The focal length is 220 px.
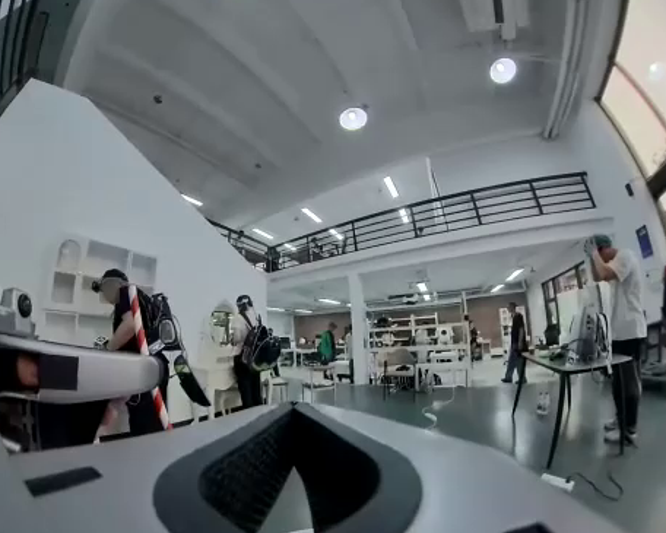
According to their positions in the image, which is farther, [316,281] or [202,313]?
[316,281]

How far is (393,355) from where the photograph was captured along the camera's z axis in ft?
12.026

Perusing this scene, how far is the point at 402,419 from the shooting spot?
236.7 centimetres

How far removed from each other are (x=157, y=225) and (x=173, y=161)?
17.440 ft

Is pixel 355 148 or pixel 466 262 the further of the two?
pixel 355 148

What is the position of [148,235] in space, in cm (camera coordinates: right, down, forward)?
(-196.2, -40.6, 190.4)

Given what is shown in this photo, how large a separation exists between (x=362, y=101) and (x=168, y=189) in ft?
15.393

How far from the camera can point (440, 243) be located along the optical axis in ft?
13.781

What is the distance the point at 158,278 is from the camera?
74.68 inches

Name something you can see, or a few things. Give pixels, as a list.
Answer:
- straw (139, 326)

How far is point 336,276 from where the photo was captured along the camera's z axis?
5.277 meters

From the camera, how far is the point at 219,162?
238.38 inches

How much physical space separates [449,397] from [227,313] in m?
3.696

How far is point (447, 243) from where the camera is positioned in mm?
4173

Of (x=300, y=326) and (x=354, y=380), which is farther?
(x=300, y=326)

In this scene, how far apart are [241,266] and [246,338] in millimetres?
1476

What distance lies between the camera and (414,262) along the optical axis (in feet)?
14.664

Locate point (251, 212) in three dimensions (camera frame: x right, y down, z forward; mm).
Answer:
(-2798, -1974, 7457)
